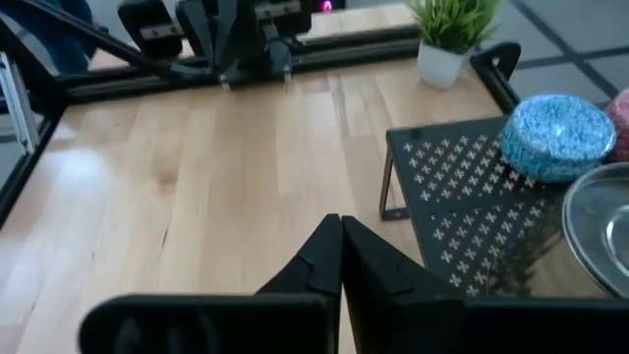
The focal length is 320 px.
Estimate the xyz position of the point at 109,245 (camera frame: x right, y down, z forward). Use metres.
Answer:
(-0.252, 0.085, 0.391)

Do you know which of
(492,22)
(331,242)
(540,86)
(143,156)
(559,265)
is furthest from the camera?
(540,86)

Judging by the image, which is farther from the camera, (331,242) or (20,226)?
(20,226)

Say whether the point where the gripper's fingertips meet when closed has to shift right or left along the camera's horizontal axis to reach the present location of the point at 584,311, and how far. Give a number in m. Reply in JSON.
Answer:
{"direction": "right", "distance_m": 0.019}

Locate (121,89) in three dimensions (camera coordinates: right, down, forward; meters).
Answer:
(-0.335, -0.151, 0.552)

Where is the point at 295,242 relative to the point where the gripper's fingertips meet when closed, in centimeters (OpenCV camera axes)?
(-3.2, 5.8, 26.4)

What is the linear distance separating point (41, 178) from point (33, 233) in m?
0.10

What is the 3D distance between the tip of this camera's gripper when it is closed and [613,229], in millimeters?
111

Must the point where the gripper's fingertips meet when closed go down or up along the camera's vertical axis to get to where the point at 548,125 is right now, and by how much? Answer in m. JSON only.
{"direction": "up", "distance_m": 0.054}

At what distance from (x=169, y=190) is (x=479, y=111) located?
1.498 feet

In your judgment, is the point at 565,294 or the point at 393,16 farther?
the point at 393,16

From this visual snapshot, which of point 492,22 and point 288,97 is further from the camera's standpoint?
point 288,97

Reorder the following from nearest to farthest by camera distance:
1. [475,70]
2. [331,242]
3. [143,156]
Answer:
[331,242] → [143,156] → [475,70]

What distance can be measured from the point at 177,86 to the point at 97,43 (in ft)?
0.41

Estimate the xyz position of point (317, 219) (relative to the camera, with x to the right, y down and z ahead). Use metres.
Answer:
(0.006, 0.052, 0.388)

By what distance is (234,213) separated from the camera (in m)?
0.40

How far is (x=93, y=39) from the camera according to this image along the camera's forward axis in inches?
18.53

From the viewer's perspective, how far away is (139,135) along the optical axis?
1.644 feet

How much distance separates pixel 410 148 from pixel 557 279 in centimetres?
15.1

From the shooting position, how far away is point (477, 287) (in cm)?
19.8

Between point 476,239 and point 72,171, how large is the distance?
21.02 inches

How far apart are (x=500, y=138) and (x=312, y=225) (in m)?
0.22

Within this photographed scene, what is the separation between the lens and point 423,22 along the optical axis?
1.447 ft

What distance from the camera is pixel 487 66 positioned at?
0.51m

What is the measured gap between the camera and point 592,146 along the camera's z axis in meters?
0.21

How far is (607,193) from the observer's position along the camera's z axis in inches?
5.28

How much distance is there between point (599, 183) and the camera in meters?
0.14
